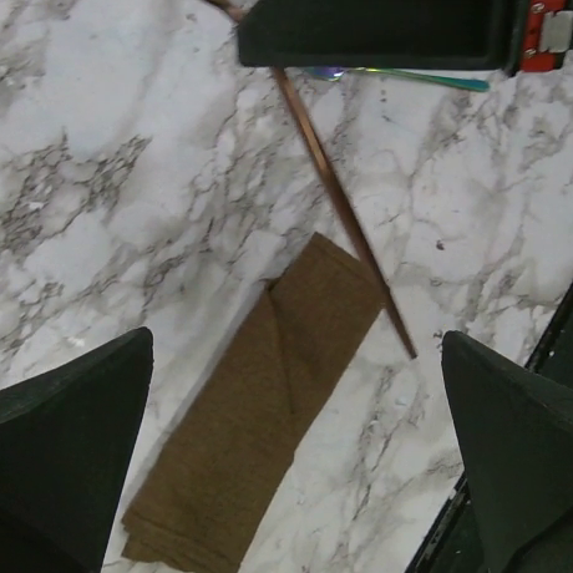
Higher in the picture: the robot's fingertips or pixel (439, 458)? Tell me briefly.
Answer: The robot's fingertips are higher in the picture.
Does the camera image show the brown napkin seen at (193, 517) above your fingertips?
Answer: No.
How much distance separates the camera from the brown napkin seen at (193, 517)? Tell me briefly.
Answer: About 32.5 cm from the camera.
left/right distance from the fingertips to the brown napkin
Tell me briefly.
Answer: From here, 7.7 cm to the left.
